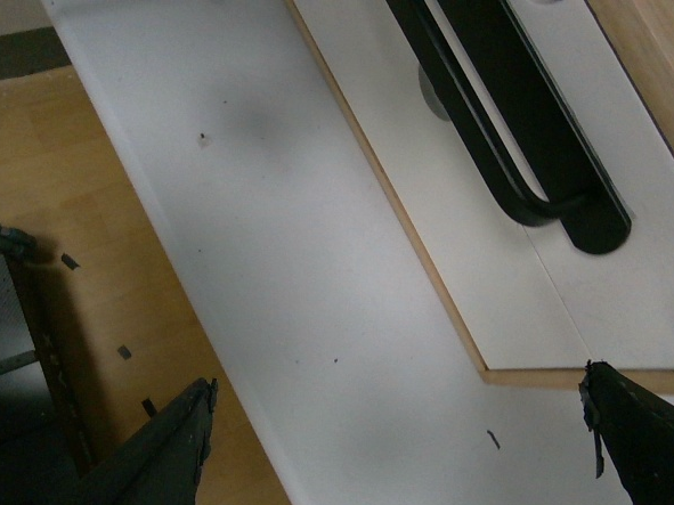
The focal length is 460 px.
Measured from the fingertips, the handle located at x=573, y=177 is 0.126m away.
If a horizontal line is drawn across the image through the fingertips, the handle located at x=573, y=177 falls above it.
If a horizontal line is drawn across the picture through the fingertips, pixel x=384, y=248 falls above it.
